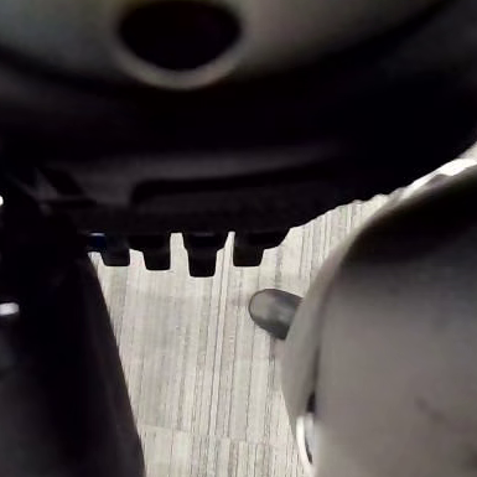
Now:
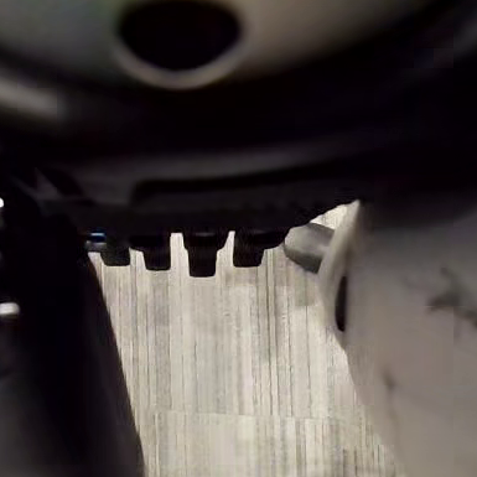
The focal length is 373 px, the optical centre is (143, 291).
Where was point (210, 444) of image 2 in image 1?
[145, 455]
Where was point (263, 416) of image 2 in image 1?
[199, 434]
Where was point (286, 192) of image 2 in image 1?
on the gripper
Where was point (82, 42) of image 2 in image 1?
on the gripper
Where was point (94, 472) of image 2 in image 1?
on the gripper
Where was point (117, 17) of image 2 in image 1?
on the gripper
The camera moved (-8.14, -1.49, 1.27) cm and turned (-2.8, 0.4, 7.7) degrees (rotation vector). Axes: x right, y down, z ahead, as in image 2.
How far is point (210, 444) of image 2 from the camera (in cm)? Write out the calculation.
In image 1: (145, 455)
Lens distortion: small
With the camera's turn undone = (145, 455) rotated by (2.8, -0.4, -7.7) degrees = (163, 432)
Shift in x = 163 - 210 = -47 px
Pixels from centre = 163 - 143 = 20 px
Depth = (focal length * move right - pixels from centre * move ahead) / shift = (373 * (-8.14) - 20 * 1.27) / (-47) = (-3036.22 - 25.4) / (-47) = -3061.62 / (-47) = 65.1 cm
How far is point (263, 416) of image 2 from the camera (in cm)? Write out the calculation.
In image 1: (199, 434)
Lens distortion: small
With the camera's turn undone = (199, 434) rotated by (2.8, -0.4, -7.7) degrees = (213, 405)
Shift in x = 213 - 263 = -50 px
Pixels from centre = 213 - 143 = 70 px
Depth = (focal length * move right - pixels from centre * move ahead) / shift = (373 * (-8.14) - 70 * 1.27) / (-50) = (-3036.22 - 88.9) / (-50) = -3125.12 / (-50) = 62.5 cm
